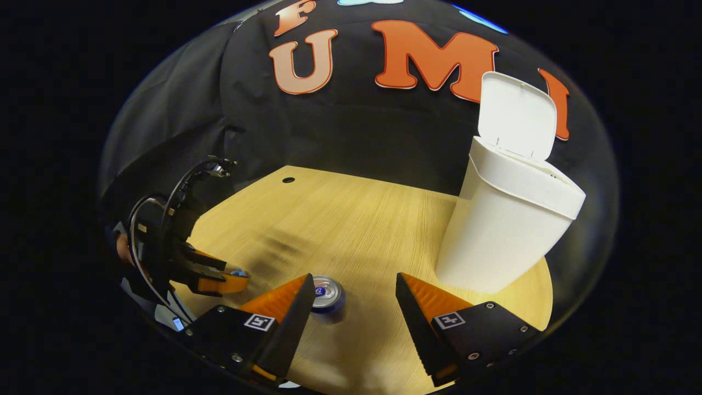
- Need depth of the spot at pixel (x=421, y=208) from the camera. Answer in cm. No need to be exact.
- About 50 cm.
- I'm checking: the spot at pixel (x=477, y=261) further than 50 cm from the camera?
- nope
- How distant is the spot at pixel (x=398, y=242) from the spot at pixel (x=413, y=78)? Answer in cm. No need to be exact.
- I get 47 cm.
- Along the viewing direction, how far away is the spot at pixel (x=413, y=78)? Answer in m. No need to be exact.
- Around 0.32 m.
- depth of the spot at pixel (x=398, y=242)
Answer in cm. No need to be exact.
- 39 cm.
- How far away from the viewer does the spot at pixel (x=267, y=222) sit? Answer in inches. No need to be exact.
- It's about 17 in away.
